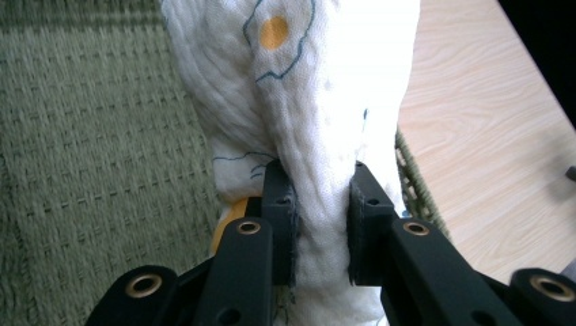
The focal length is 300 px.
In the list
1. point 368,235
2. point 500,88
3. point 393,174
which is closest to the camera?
point 368,235

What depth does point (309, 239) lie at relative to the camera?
0.088m

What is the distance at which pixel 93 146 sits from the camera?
237 mm

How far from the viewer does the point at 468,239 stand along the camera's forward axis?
365mm

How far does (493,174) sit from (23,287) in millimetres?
530

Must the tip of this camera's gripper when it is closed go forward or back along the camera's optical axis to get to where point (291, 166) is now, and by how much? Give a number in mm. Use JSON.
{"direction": "back", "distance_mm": 28}

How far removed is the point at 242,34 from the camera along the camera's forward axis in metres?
0.085

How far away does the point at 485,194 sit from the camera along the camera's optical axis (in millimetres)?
403

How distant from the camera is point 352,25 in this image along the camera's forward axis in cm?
7.9

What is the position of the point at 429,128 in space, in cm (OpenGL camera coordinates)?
(19.3, 4.8, -40.1)

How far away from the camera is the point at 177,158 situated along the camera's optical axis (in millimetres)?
258

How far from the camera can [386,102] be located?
10.2cm

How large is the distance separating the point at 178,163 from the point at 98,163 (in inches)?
2.39

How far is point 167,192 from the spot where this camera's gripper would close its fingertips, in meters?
0.174

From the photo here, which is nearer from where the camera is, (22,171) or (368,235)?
(368,235)

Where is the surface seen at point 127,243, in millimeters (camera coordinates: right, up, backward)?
(-123, -62, -224)

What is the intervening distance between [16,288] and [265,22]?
23.9 cm

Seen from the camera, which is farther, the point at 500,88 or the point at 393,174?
the point at 500,88

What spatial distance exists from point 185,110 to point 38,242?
0.486 ft

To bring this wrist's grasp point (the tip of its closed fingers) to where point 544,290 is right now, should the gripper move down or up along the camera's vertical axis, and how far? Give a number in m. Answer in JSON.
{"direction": "down", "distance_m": 0.016}

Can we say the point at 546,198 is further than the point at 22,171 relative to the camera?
Yes

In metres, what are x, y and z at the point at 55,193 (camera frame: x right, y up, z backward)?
(-0.173, -0.023, -0.217)

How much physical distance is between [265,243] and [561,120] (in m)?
0.715

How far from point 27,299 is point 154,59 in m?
0.211

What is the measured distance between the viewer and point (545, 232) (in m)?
0.426

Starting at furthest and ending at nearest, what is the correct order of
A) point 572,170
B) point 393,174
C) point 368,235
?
point 572,170
point 393,174
point 368,235

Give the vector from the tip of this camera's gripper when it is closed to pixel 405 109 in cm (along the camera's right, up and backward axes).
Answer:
(14.8, 8.0, -28.1)
